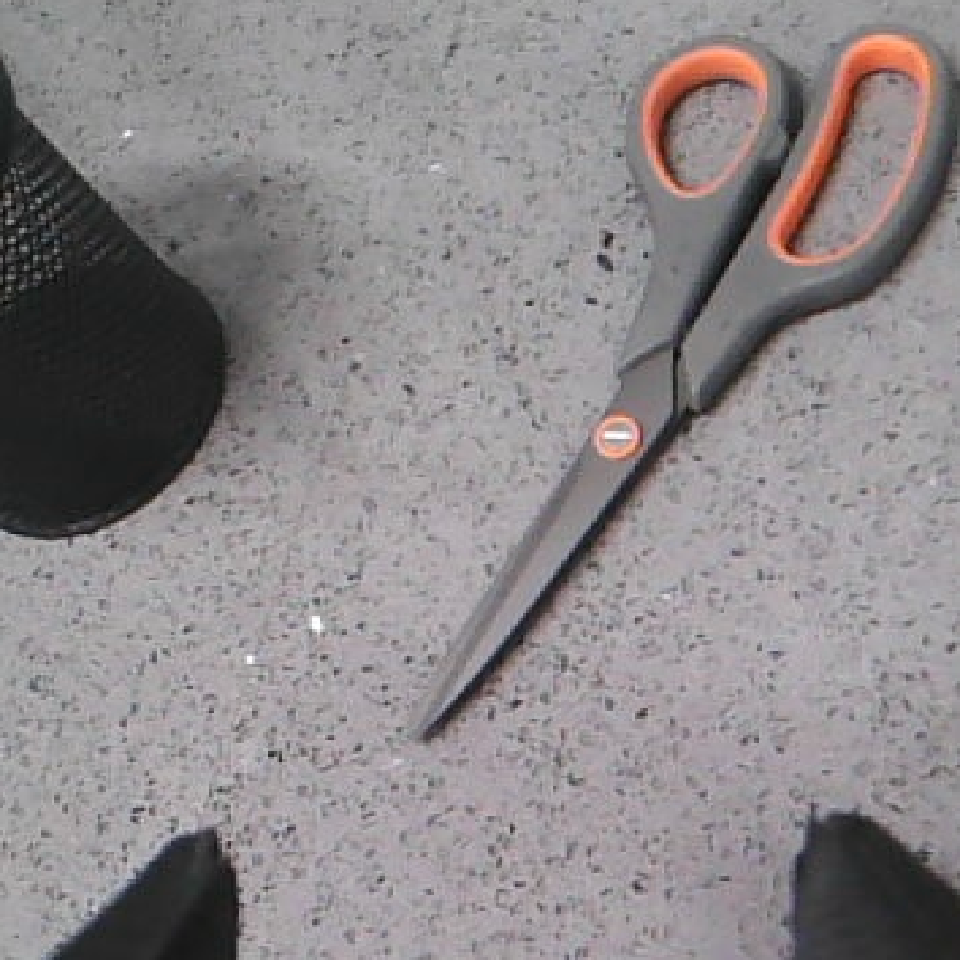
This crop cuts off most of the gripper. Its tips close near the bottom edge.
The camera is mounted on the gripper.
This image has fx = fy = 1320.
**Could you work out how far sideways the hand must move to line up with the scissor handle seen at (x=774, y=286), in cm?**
Best guess: 5.7 cm to the right.

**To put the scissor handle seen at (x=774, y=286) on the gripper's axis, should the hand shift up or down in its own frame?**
Shift up.

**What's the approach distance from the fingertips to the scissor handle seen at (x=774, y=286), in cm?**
Approximately 19.8 cm.

